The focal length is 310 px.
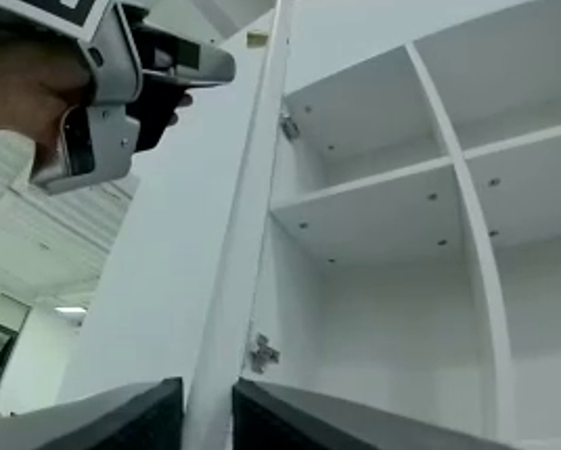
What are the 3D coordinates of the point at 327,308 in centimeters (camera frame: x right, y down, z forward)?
(9.5, 16.3, 62.2)

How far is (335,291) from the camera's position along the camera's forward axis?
25.03 inches

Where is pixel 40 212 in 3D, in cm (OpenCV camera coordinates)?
(-211.1, -12.3, 230.2)

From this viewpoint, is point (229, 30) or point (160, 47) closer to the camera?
point (160, 47)

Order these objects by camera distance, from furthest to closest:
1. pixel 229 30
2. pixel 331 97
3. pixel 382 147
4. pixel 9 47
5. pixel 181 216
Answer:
pixel 229 30
pixel 181 216
pixel 382 147
pixel 331 97
pixel 9 47

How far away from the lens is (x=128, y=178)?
166.7 cm

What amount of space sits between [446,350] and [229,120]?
1.280 metres

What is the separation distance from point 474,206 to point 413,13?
110.4cm

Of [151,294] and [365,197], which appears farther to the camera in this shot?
[151,294]

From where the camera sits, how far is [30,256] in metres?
3.322

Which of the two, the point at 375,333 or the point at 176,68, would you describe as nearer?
the point at 176,68

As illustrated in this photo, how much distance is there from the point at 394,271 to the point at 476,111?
0.402 metres

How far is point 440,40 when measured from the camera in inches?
21.53

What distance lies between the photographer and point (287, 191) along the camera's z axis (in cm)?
58.1

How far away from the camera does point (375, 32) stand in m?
1.142

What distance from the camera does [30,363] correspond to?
4.468 m

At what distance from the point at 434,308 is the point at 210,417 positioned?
1.715 feet

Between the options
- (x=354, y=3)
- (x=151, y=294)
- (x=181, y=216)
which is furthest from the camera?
(x=354, y=3)

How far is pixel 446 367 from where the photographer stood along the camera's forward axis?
0.469 metres

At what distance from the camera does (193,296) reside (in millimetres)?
895

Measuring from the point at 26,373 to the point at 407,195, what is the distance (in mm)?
6822

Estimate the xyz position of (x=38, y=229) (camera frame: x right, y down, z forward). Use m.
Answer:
(-2.514, 0.037, 2.707)

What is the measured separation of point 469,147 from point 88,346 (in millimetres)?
1404
